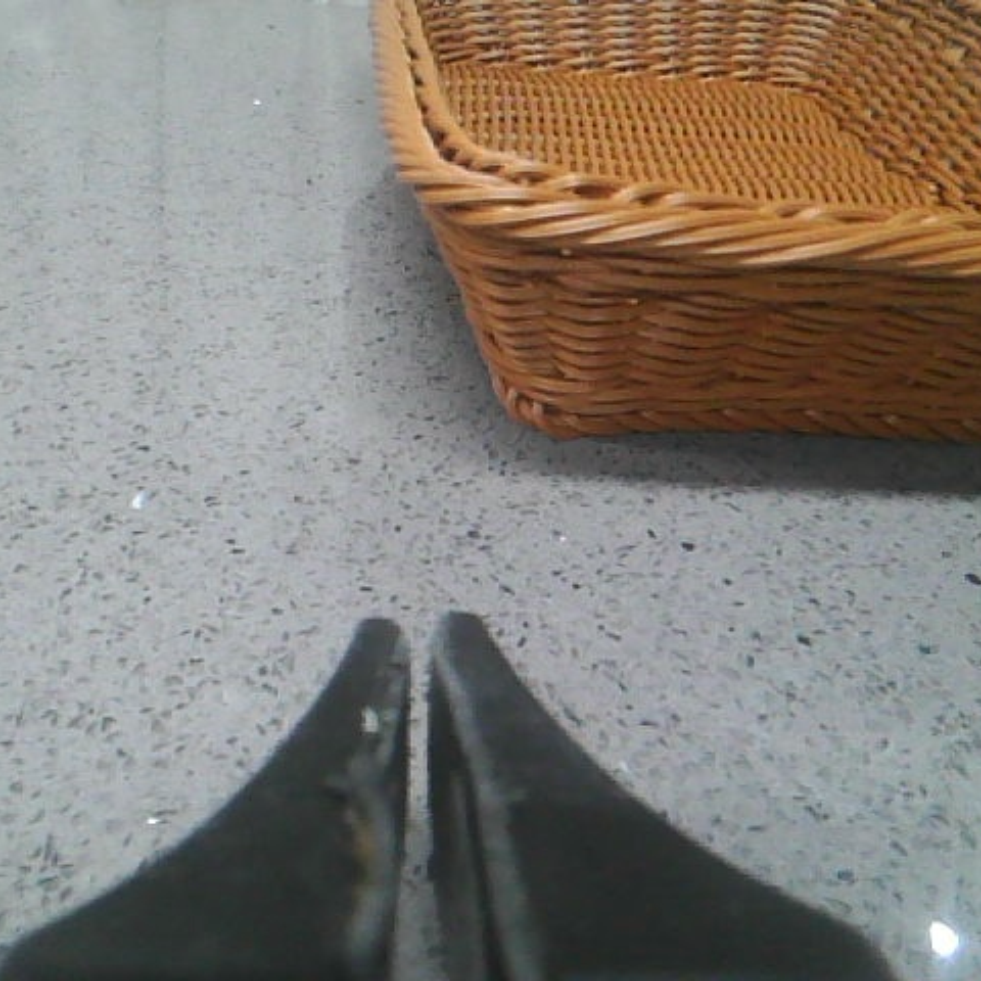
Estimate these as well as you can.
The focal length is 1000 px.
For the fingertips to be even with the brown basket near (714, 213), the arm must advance 0.083 m.
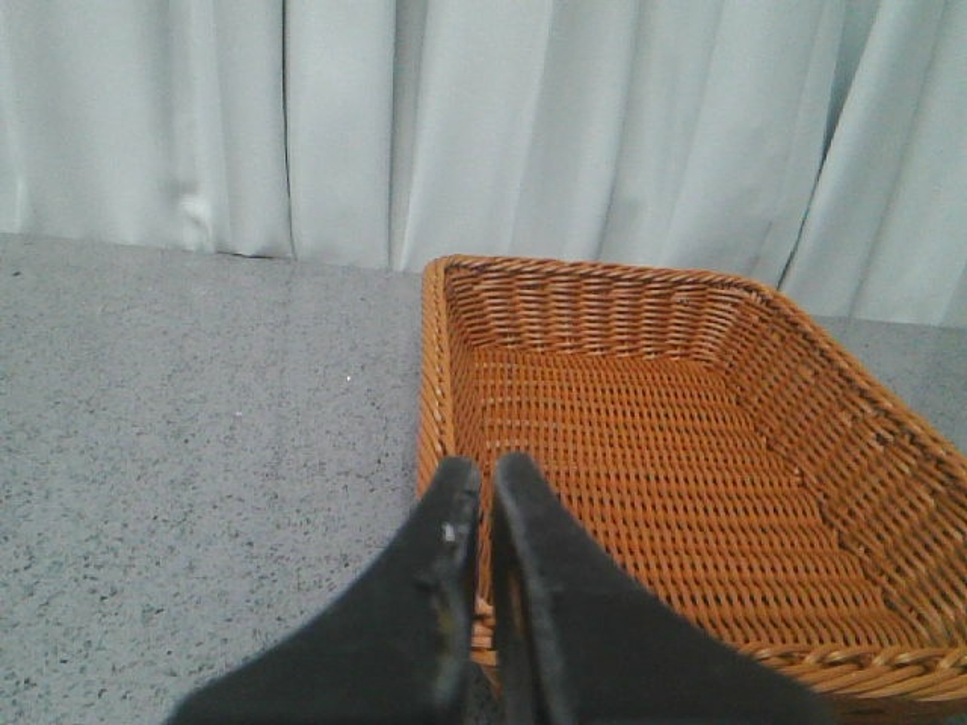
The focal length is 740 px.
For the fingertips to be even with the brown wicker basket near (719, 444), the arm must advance 0.276 m.
